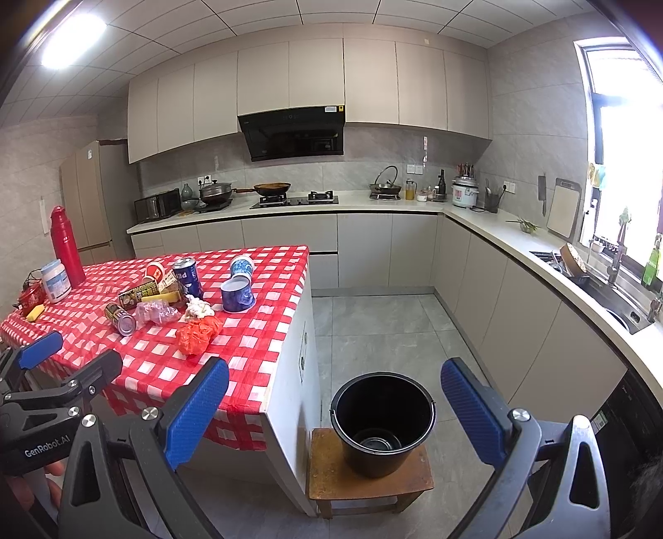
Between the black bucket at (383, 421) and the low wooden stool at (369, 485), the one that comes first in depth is the low wooden stool.
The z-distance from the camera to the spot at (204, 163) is 220.6 centimetres.
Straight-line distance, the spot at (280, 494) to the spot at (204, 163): 284.1 centimetres.
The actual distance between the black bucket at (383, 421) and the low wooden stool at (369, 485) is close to 21.2 centimetres.
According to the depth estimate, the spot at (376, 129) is 209.9 centimetres from the camera.
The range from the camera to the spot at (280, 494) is 83.2 centimetres.
